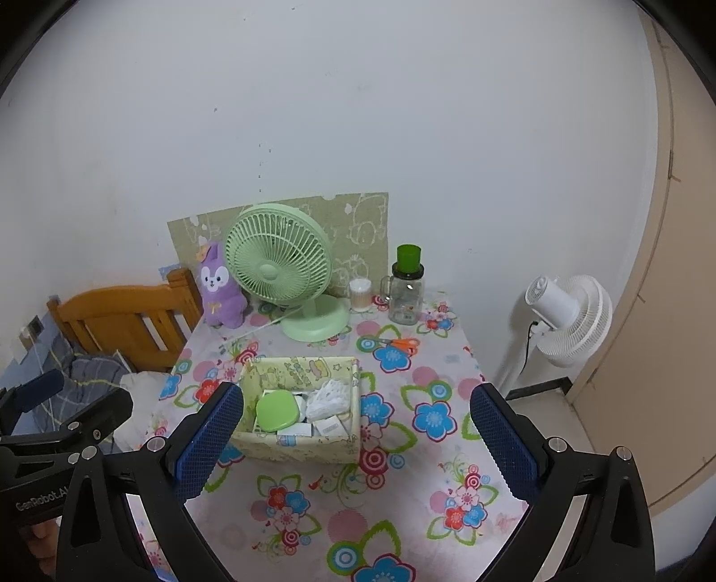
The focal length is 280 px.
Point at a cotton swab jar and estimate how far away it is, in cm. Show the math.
Position in the image: (360, 293)
Endpoints: (359, 277), (361, 311)
Apparent size = sqrt((361 - 359)**2 + (311 - 277)**2) = 34 px
Physical size ~ 8.7 cm
Distance from the camera = focal length * physical size / apparent size = 280 * 8.7 / 34 = 71.6 cm
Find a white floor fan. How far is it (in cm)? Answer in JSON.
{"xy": [568, 318], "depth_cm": 60.1}
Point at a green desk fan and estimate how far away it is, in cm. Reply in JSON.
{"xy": [280, 264], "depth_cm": 45.8}
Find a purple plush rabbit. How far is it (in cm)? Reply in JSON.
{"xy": [222, 287], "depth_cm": 62.6}
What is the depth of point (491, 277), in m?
0.758
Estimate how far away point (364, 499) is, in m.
0.337
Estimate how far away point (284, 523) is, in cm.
30.4
